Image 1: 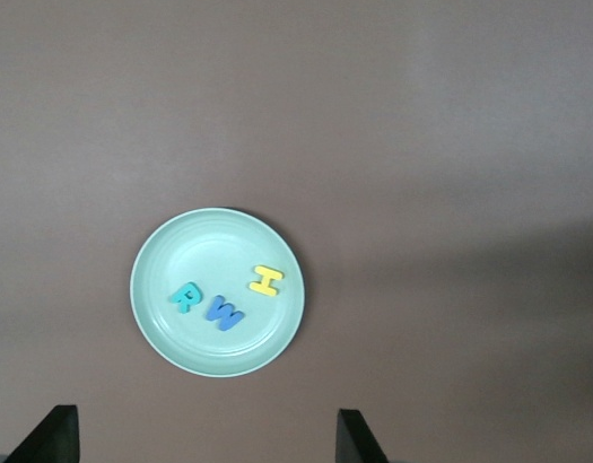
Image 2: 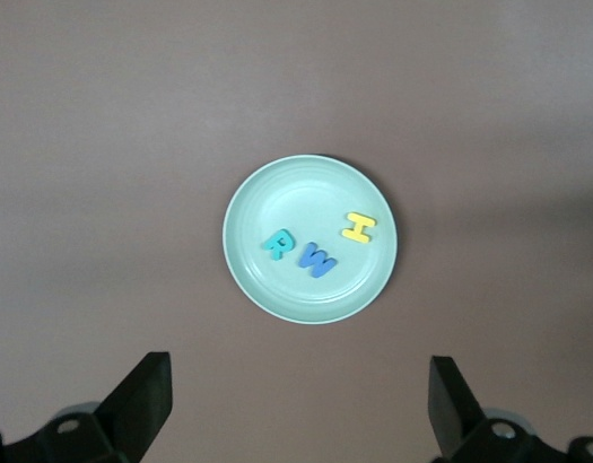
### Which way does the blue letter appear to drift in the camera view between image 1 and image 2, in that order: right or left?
Right

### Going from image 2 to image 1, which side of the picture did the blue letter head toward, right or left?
Left

